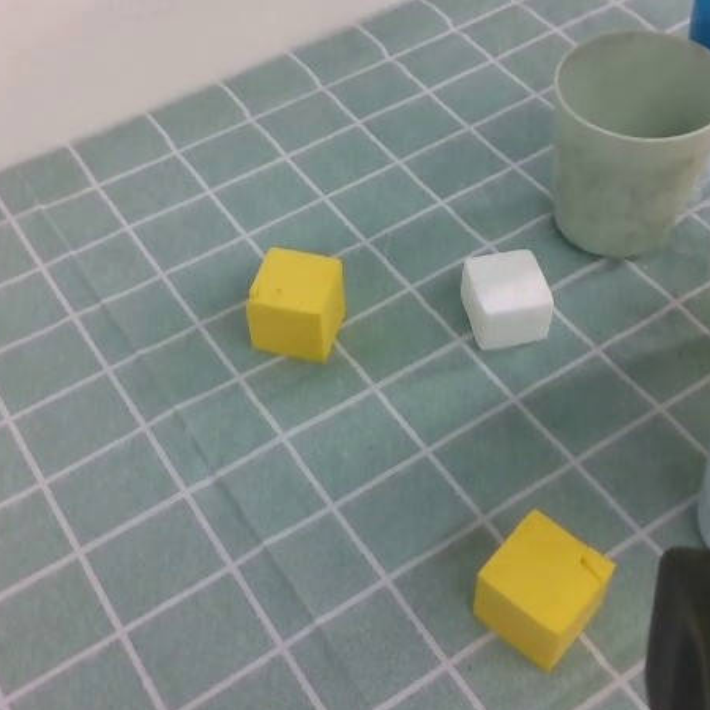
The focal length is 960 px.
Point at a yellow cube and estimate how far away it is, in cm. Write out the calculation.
Location: (545, 586)
Edges: (501, 638), (578, 540)
Apparent size = √((578 − 501)² + (638 − 540)²) = 125 px
Physical size ≈ 4.7 cm
Distance from the camera = focal length × physical size ÷ apparent size = 960 × 4.7 ÷ 125 = 36.1 cm
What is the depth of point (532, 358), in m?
0.45
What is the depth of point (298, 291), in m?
0.44
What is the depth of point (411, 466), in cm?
41.6
